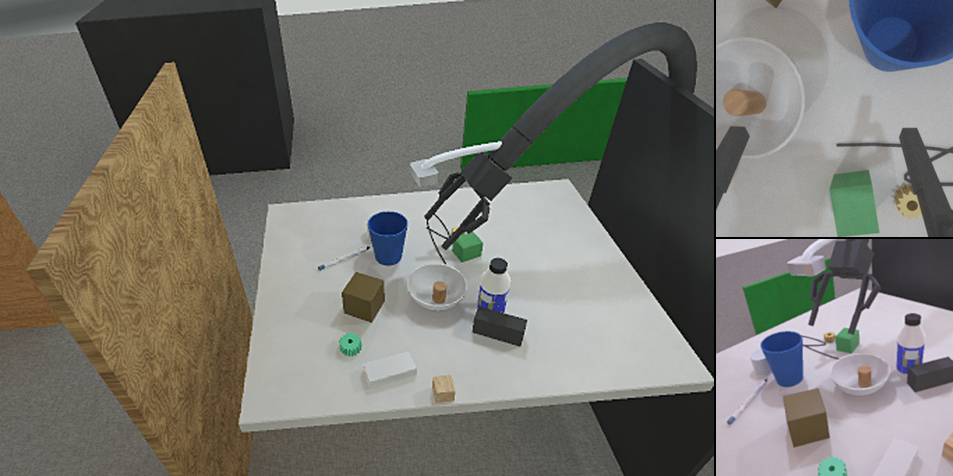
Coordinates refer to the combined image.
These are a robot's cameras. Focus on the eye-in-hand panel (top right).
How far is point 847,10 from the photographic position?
0.693ft

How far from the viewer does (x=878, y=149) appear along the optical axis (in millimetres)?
220

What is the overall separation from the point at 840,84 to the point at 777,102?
7.6 centimetres

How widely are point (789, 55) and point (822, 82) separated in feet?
0.164

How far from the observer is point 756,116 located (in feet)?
0.748

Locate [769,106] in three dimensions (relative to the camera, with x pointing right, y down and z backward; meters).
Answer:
(-0.077, -0.014, -0.225)

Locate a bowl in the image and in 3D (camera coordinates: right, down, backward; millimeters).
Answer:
(750,74), at (-98, -51, -224)

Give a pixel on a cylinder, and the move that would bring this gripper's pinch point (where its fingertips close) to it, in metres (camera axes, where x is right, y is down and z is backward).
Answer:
(743, 102), offset (-0.081, -0.024, -0.062)

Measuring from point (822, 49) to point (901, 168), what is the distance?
165 mm

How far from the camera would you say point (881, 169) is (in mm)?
221

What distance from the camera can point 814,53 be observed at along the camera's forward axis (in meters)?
0.219

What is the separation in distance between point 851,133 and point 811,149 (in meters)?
0.053

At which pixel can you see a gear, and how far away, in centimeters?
[903, 199], 20.3 centimeters

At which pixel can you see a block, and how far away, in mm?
[853, 204], 186 mm

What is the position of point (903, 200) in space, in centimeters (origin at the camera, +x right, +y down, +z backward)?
(7.4, 8.8, -20.3)

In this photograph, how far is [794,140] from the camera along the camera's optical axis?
0.230m

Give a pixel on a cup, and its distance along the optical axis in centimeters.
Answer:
(917, 30), 19.6 centimeters

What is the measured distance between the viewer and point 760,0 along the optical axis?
8.69 inches

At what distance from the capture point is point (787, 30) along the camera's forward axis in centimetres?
22.0
